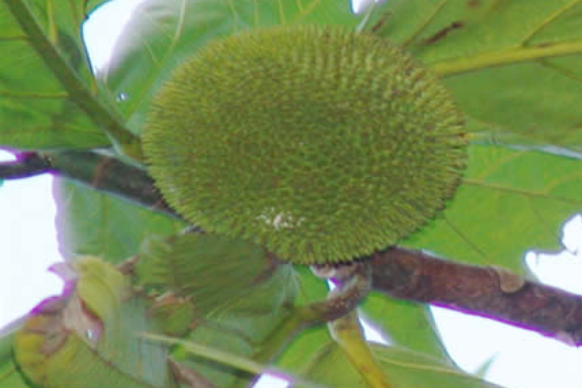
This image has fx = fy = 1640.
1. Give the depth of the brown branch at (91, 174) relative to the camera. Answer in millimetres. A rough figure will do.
894
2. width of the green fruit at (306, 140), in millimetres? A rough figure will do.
160
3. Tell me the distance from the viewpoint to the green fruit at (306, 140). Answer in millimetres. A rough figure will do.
811
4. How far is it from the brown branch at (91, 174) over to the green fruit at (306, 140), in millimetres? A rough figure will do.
146
